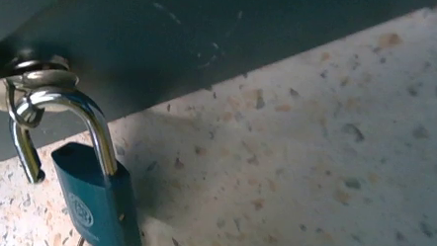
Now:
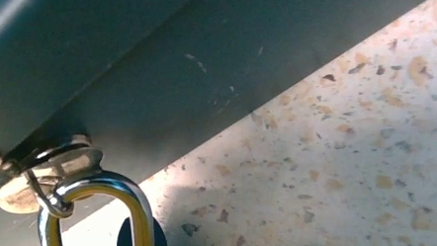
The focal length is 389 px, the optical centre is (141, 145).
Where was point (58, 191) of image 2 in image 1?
moved
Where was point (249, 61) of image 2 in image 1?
moved
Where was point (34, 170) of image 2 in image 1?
moved
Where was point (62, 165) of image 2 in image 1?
moved
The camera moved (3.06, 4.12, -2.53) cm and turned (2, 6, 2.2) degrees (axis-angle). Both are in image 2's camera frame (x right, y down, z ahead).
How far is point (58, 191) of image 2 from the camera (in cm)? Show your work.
In image 1: it moved, so can't triangulate
Depth ≈ 6.9 cm
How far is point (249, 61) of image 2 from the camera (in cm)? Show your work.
In image 1: it moved, so can't triangulate
Depth ≈ 7.1 cm
